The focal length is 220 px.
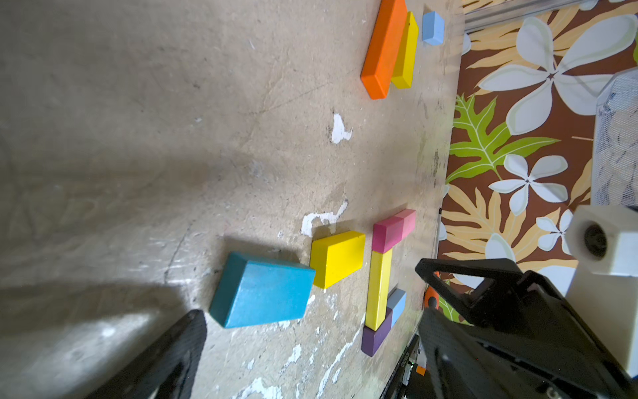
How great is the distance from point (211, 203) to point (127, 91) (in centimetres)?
4.8

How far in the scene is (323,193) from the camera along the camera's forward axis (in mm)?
169

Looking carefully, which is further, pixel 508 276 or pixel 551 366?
pixel 508 276

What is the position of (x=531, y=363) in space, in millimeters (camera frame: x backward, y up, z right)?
(-125, -88, 120)

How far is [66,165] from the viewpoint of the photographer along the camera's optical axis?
2.58 inches

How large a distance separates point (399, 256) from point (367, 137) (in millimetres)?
216

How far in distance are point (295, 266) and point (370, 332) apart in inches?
7.41

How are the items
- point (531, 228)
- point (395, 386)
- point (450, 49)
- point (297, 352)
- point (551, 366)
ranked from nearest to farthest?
point (551, 366) → point (297, 352) → point (395, 386) → point (450, 49) → point (531, 228)

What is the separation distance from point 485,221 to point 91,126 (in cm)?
76.9

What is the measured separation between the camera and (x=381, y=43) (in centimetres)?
19.0

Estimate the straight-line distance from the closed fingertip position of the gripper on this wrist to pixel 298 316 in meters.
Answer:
0.05

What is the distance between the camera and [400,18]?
20.9 cm

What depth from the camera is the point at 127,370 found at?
6.4 cm

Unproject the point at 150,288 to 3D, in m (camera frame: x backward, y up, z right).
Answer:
(-0.087, -0.034, -0.065)

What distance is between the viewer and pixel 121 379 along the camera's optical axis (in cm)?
6.1

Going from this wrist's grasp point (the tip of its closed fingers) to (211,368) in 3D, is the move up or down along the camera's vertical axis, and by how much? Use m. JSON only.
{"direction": "down", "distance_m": 0.032}

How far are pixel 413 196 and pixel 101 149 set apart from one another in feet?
1.24

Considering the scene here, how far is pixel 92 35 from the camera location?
0.218 feet

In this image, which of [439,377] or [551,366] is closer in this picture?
[439,377]

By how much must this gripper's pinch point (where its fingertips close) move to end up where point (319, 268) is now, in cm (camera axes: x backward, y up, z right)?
(-6.5, 0.2, 0.2)

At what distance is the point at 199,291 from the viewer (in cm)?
10.4

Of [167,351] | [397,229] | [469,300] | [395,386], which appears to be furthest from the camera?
[395,386]

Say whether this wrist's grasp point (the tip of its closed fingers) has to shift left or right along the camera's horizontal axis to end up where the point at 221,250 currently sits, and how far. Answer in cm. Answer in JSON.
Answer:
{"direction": "left", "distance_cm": 4.7}

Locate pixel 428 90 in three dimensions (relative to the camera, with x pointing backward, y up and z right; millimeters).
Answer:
(-366, 162, 183)

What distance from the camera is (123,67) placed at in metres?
0.07

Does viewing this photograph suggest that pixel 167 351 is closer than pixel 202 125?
Yes

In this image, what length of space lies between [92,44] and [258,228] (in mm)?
91
